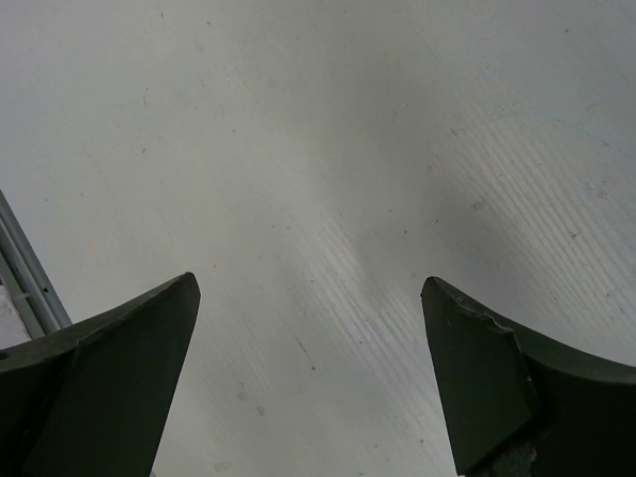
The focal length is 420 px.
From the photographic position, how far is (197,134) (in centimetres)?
27.1

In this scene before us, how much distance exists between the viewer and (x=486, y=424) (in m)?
0.090

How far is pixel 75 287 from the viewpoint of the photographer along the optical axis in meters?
0.318

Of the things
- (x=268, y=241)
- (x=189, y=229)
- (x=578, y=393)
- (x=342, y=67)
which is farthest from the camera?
(x=189, y=229)

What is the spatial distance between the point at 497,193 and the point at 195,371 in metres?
0.218

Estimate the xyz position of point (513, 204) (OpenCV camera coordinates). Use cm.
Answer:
(9.8, -1.7, 20.6)

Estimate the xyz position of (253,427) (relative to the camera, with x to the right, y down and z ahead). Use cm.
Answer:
(-4.1, 12.0, 26.6)

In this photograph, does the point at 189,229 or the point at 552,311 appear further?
the point at 189,229

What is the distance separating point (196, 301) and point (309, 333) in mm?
110

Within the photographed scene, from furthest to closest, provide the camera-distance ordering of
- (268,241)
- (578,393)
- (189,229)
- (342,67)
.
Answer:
(189,229) → (268,241) → (342,67) → (578,393)

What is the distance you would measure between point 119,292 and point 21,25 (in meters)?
0.222

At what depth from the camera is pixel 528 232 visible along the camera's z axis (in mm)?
204

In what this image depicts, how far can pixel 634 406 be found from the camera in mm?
47

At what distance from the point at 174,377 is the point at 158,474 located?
22.1cm

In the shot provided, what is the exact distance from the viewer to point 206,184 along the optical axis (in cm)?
27.1

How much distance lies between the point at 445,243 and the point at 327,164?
3.11 inches

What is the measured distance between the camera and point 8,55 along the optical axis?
33.3 cm

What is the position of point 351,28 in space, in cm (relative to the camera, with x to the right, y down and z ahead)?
(1.8, -11.7, 23.2)

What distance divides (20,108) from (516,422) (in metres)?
0.395

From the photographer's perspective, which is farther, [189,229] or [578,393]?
[189,229]

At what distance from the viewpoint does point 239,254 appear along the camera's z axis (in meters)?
0.264

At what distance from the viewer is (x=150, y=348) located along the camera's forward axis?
4.36 inches

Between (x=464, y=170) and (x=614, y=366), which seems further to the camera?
(x=464, y=170)
